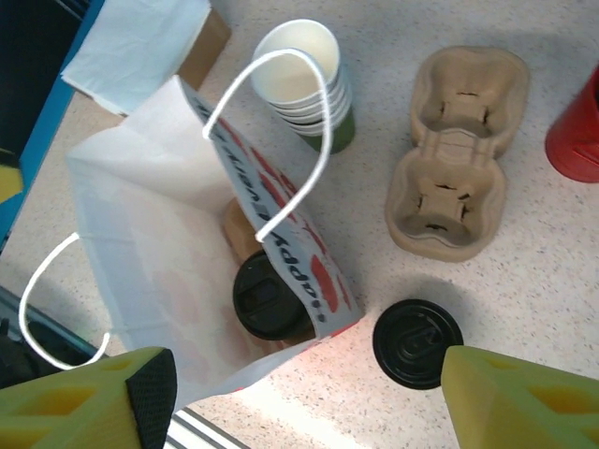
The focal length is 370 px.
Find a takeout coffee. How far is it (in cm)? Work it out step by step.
Position in the image: (270, 297)
Endpoints: (239, 269), (291, 340)
Apparent size = √((291 − 239)² + (340 − 269)²) = 88 px
Physical size ≈ 8.5 cm
Distance = focal length × physical size ÷ apparent size = 370 × 8.5 ÷ 88 = 35.7 cm
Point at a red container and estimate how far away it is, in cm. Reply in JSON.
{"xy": [575, 131], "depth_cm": 34.9}
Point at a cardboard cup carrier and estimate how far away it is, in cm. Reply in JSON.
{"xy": [460, 151], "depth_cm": 35.3}
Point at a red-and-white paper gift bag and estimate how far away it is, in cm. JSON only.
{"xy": [151, 234], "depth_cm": 33.2}
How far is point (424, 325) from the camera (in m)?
0.389
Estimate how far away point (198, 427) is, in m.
0.484
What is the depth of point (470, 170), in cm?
36.0
